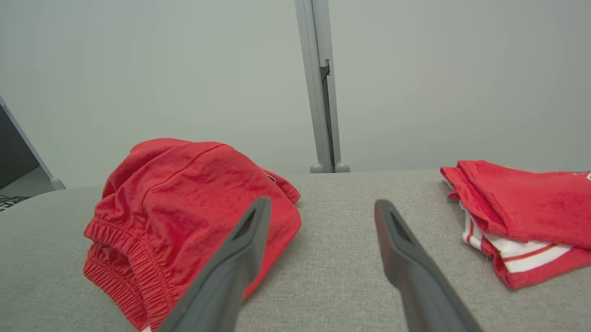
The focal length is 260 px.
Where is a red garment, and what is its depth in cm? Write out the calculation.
Location: (183, 187)
Endpoints: (124, 313), (240, 152)
Apparent span = sqrt((240 - 124)**2 + (313 - 152)**2) = 198 px
True span ~ 16.5 cm
Depth = focal length * true span / apparent span = 260 * 16.5 / 198 = 21.7 cm
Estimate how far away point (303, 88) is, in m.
0.623
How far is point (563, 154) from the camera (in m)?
0.608
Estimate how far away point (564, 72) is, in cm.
52.1
